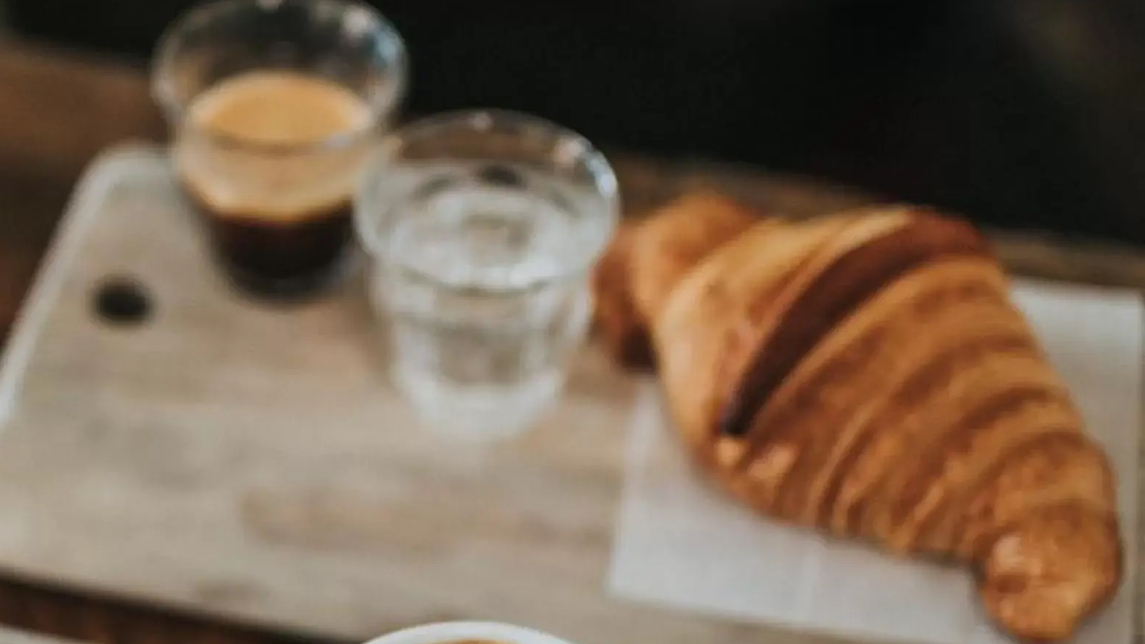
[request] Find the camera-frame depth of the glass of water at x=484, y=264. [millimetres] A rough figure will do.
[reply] 860
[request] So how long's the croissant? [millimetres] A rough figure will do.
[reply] 145
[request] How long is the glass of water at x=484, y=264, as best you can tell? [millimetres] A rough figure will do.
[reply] 86
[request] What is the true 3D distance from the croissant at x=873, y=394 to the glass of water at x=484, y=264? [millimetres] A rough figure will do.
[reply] 125
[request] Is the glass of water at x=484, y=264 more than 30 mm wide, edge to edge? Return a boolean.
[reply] true
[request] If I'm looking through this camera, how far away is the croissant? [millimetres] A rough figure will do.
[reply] 784
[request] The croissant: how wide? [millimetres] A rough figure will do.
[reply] 83
